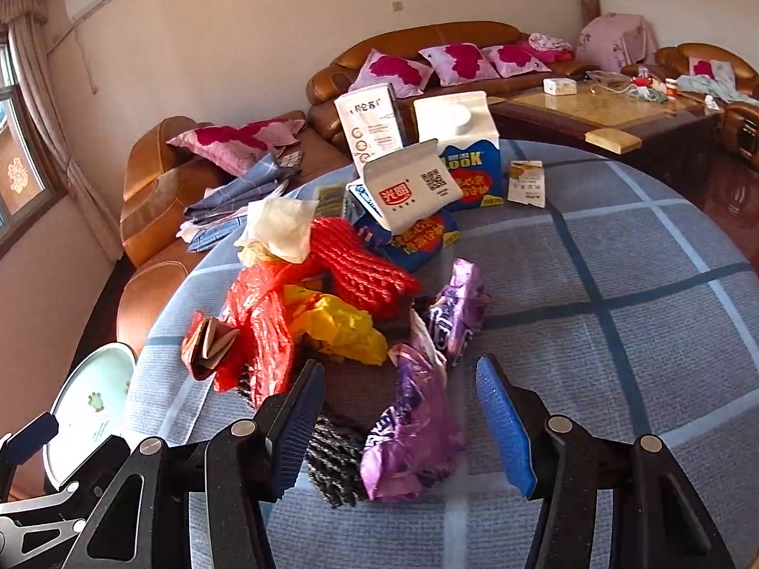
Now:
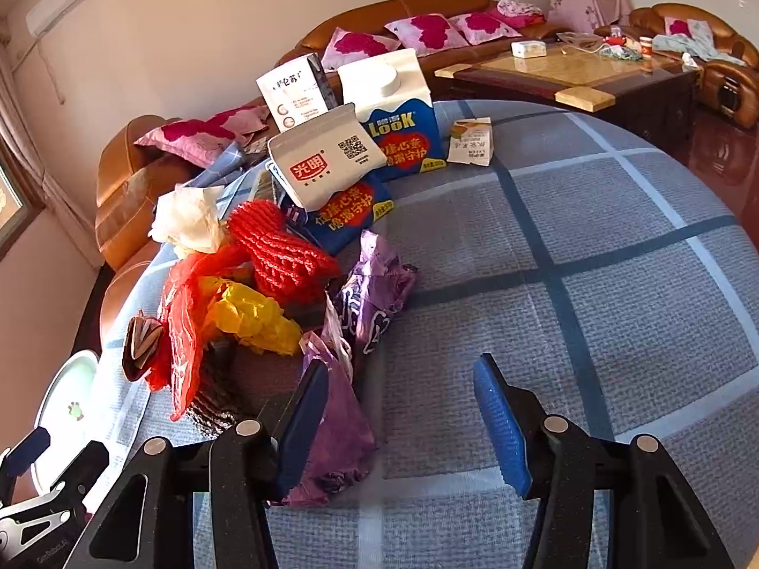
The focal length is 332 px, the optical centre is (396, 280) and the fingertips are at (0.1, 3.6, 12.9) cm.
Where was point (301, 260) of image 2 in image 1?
[391, 278]
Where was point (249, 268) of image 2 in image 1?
[323, 281]
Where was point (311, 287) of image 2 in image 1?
[395, 305]
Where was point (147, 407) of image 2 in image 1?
[203, 408]
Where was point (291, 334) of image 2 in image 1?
[381, 345]
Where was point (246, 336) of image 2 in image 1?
[334, 345]
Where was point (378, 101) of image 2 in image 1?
[451, 138]
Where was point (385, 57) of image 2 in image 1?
[458, 95]
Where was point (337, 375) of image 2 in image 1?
[436, 383]
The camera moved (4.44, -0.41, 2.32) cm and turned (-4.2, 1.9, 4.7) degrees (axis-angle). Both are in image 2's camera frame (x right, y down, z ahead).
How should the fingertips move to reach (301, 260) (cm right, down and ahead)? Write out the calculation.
Same point in image 1: (391, 278)
Lens distortion: small
Without the rotation = (391, 278) rotated by (4.2, -1.9, -4.7) degrees = (379, 254)
Parallax in x = 379 − 301 = 78 px
Pixels from centre = 379 − 396 = -17 px
Depth = (focal length × move right − pixels from centre × move ahead) ÷ parallax = (332 × 4.44 − (-17) × 2.32) ÷ 78 = (1474.08 − (-39.44)) ÷ 78 = 1513.52 ÷ 78 = 19.4 cm
Right of the camera ≈ -5.7 cm
Down from the camera ≈ -1.2 cm
Offset = (right, down, depth) − fingertips = (-5.7, -1.2, 19.4) − (0.1, 3.6, 12.9) = (-5.8, -4.8, 6.5) cm
Would closing now pinch that exact spot? no
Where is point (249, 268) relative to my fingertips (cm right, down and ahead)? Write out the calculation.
Same point in image 1: (323, 281)
Lens distortion: too large to triangulate
Depth by eye ≈ 21.4 cm
Right of the camera ≈ -10.2 cm
Down from the camera ≈ -0.8 cm
Offset = (right, down, depth) − fingertips = (-10.2, -0.8, 21.4) − (0.1, 3.6, 12.9) = (-10.3, -4.4, 8.5) cm
Would closing now pinch that exact spot? no
